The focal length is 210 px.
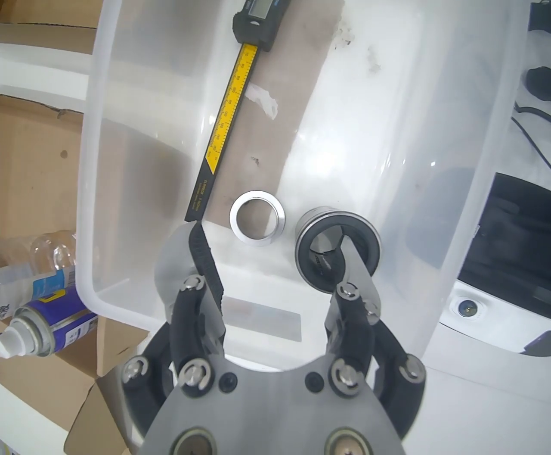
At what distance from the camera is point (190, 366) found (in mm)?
61

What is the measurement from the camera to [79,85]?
0.647 ft

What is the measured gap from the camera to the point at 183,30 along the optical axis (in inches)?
5.68

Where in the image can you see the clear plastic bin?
(87,171)

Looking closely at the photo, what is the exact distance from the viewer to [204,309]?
86mm

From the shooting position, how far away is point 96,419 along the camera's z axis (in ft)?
0.593

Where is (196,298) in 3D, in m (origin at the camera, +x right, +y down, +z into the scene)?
(-0.032, 0.026, 0.087)

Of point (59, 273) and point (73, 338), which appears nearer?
point (73, 338)

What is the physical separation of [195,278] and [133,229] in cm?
9.3

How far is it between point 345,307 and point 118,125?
0.159 metres

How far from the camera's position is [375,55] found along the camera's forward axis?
0.160m

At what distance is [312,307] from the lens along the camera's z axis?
0.662ft

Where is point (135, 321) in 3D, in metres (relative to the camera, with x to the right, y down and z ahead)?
(-0.081, 0.051, 0.119)

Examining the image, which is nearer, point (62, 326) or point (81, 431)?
point (62, 326)

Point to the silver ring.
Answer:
(234, 217)

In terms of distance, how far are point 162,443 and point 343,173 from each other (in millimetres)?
192

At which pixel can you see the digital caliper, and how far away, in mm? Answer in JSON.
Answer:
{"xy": [227, 107], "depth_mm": 175}

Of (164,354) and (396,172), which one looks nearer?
(164,354)

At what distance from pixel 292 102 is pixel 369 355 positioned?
0.189 m

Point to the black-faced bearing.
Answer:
(303, 251)

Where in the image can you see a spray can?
(38, 328)

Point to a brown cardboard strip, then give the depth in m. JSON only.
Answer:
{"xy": [296, 86], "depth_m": 0.171}

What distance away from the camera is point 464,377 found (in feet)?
2.722
